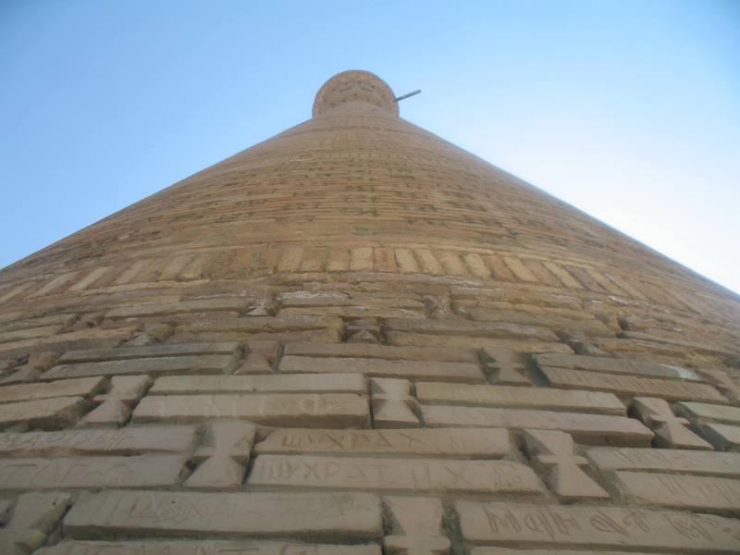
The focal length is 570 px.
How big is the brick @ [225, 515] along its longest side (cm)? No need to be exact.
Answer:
26
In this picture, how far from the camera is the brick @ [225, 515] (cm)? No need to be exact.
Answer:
47
